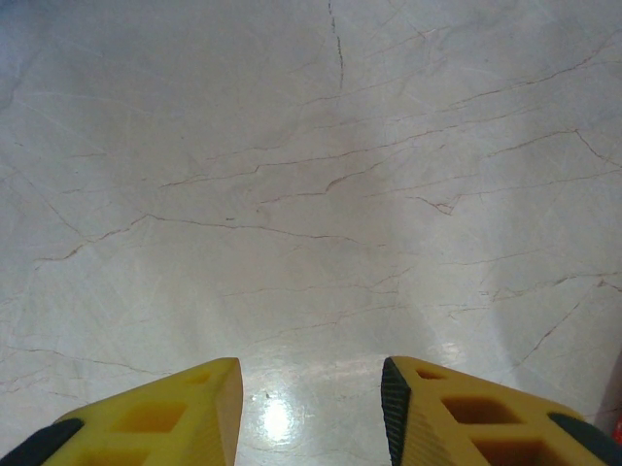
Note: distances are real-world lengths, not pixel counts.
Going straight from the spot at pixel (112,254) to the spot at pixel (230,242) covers 63 mm.
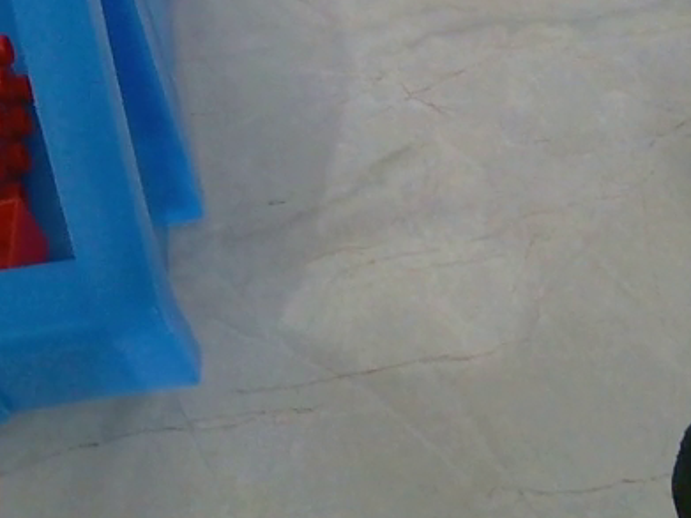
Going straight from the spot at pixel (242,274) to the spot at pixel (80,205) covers 78 mm.
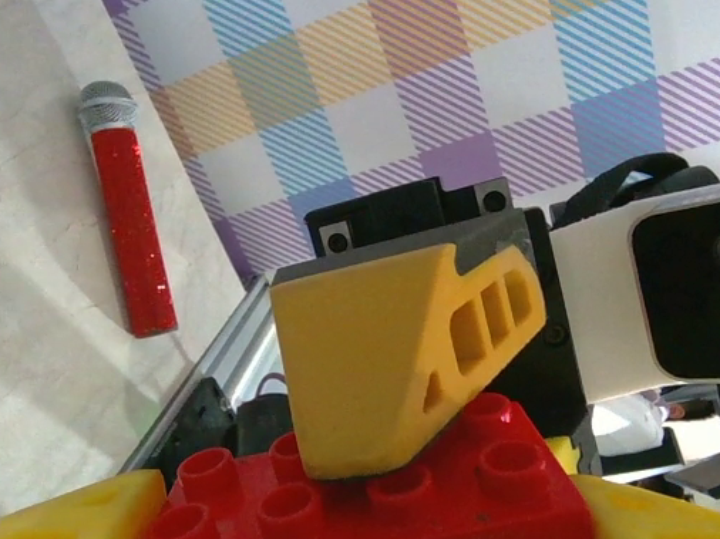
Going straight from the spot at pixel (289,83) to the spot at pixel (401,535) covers 644 mm.
